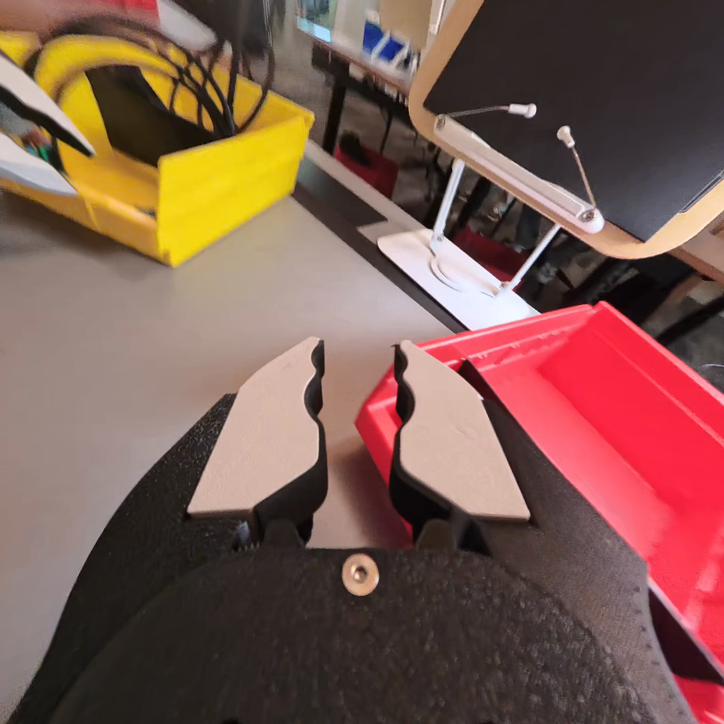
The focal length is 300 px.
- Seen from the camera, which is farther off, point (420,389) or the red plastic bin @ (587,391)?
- The red plastic bin @ (587,391).
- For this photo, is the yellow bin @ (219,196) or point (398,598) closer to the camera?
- Point (398,598) sits closer.
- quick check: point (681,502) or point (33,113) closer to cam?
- Point (33,113) is closer to the camera.
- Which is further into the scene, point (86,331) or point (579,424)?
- Point (579,424).
